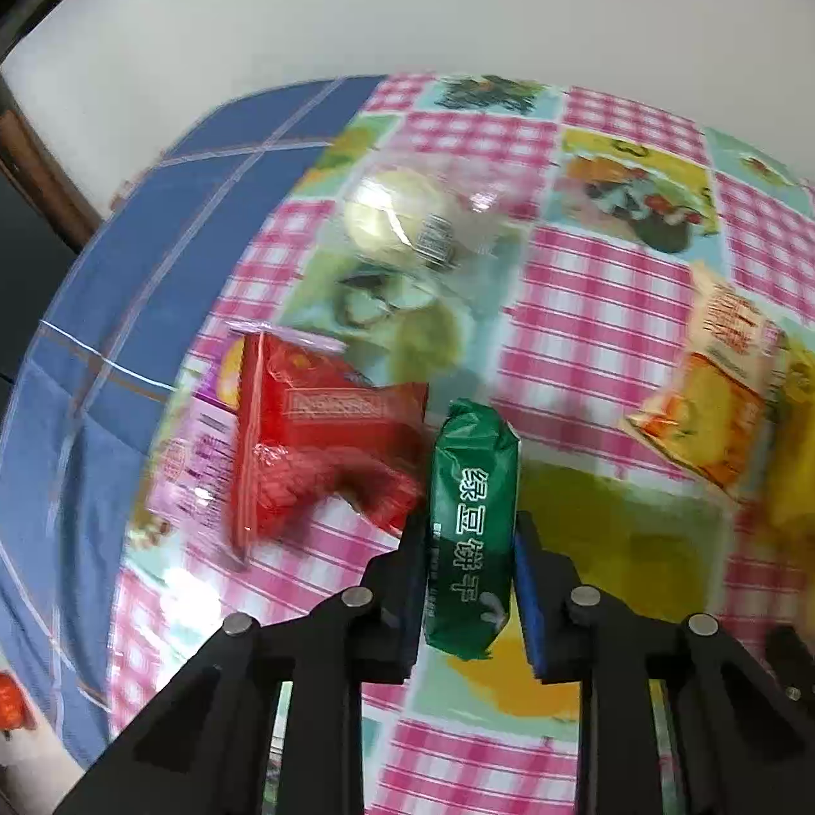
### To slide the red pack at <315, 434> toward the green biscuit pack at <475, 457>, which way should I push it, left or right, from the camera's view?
right

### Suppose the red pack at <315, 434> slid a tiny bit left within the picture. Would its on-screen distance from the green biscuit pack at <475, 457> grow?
yes

